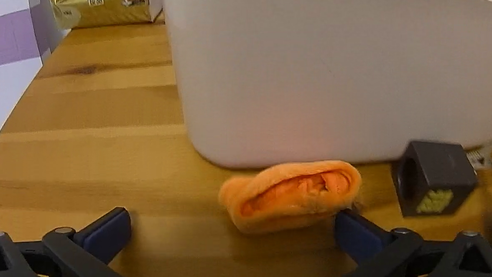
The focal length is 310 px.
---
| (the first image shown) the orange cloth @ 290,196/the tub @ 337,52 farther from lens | The orange cloth. |
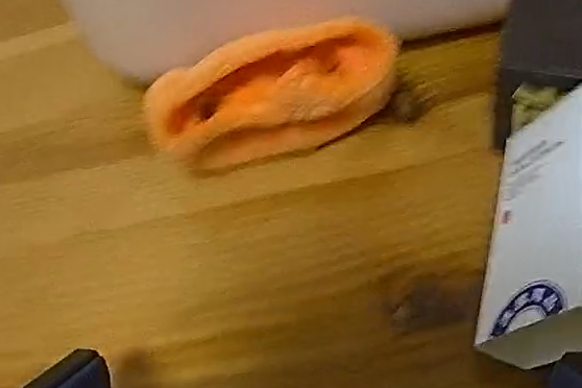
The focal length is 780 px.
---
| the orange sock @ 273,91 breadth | 0.033 m. |
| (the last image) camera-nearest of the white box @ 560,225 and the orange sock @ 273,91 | The white box. |
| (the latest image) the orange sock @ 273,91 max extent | 0.064 m. |
